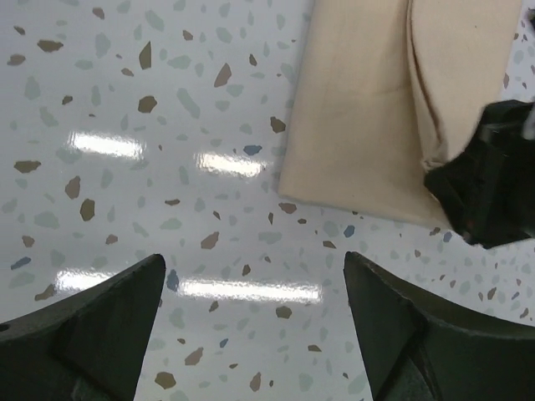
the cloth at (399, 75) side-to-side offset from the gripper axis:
Right: 0.147 metres
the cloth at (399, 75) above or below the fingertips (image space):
Above
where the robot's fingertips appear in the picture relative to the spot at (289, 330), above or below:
Above
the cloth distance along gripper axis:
0.253 metres
